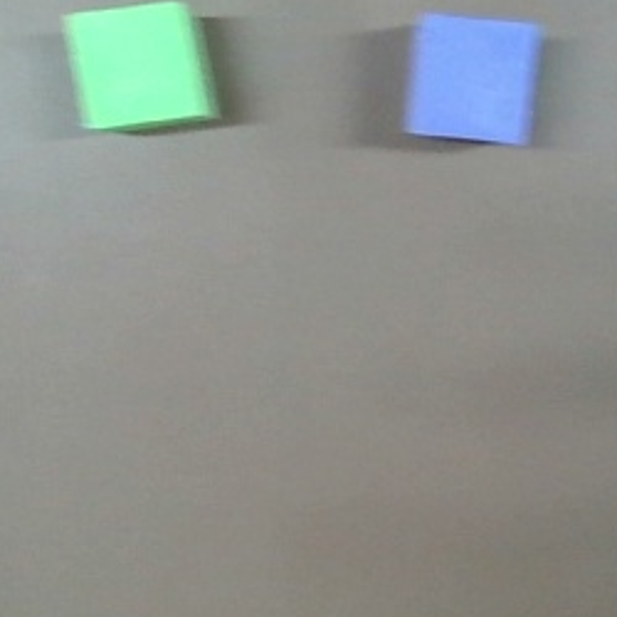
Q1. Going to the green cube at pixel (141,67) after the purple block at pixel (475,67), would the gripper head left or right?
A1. left

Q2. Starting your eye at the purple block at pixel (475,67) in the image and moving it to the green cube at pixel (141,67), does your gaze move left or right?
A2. left

